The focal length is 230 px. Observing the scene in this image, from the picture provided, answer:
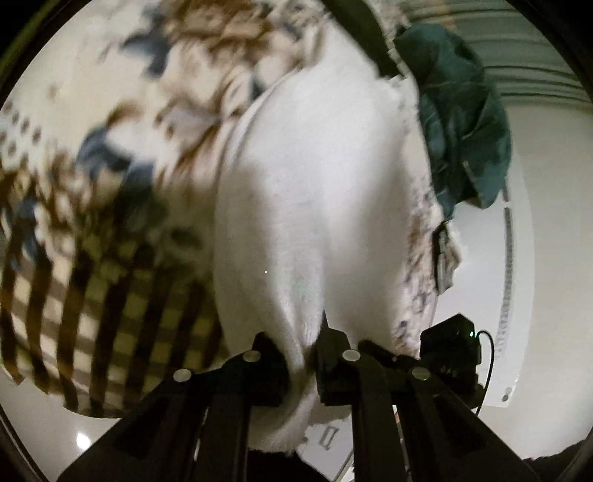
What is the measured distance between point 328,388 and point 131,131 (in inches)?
7.59

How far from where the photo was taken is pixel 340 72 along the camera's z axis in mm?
211

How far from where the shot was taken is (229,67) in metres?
0.146

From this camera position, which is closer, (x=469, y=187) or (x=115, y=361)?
(x=115, y=361)

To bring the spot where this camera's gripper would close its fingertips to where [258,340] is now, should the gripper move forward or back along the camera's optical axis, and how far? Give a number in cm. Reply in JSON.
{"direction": "back", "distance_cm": 4.0}

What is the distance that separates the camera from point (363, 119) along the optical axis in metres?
0.249

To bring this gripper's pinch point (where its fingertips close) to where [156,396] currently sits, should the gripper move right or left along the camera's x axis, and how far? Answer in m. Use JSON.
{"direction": "left", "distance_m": 0.047}

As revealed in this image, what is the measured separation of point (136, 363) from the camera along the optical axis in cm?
12.9

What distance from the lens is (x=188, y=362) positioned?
15.9cm

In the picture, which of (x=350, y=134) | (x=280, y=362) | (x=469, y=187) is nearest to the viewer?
(x=280, y=362)

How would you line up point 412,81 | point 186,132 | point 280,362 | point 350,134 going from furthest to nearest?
point 412,81, point 350,134, point 186,132, point 280,362

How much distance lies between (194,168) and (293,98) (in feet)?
0.338

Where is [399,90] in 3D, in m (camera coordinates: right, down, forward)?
(0.256, -0.402, 0.412)

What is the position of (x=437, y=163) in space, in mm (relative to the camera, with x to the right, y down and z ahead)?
(441, -282, 572)

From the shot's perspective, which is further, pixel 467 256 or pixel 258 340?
pixel 467 256

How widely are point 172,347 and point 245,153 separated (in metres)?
0.154

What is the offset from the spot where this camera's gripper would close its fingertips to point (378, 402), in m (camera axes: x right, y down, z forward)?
(0.024, 0.008, -0.078)

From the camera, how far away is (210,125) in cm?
15.9

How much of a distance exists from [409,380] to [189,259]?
0.160 metres

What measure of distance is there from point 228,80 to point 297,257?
175 millimetres

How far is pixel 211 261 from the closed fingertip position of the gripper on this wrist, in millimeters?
84

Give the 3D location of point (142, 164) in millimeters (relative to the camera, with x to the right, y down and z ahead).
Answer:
(-112, -65, 129)

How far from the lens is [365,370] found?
6.8 centimetres

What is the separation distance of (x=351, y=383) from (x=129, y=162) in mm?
185

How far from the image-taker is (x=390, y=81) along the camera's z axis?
14.83 inches

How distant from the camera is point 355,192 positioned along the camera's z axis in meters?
0.253

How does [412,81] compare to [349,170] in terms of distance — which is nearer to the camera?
[349,170]
